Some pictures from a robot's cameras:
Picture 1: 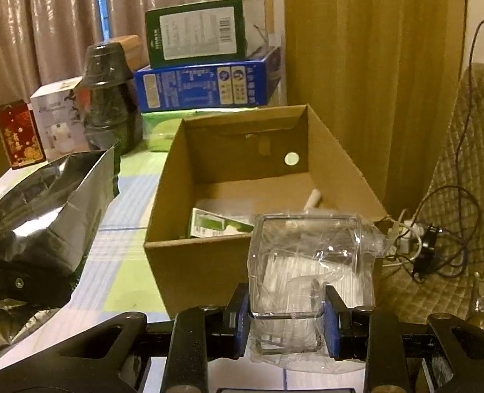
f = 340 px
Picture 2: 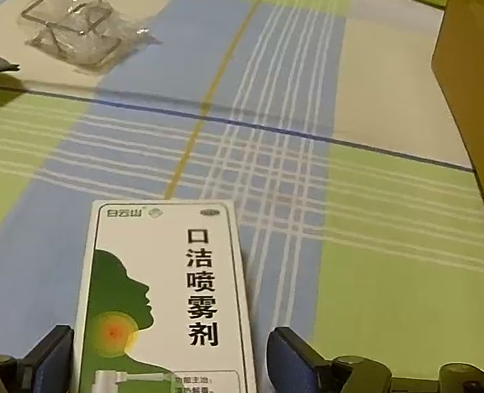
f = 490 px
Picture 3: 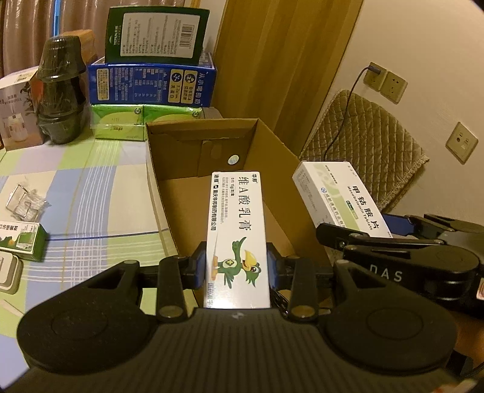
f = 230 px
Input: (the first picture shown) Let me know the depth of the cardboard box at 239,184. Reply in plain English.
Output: Close to 61.8 centimetres.
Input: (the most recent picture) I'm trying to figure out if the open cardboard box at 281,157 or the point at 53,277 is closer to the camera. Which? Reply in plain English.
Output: Should be the point at 53,277.
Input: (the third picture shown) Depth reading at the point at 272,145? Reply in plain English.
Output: Looks like 39.4 centimetres.
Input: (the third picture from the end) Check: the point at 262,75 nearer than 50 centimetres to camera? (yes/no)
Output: no
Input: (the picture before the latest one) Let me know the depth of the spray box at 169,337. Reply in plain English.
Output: Maybe 13.3 centimetres.
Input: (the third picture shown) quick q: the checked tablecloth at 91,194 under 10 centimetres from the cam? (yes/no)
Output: no
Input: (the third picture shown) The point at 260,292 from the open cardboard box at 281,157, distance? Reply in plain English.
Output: Around 28.9 centimetres.
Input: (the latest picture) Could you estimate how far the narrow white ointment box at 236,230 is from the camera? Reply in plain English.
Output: That's 14.6 centimetres.
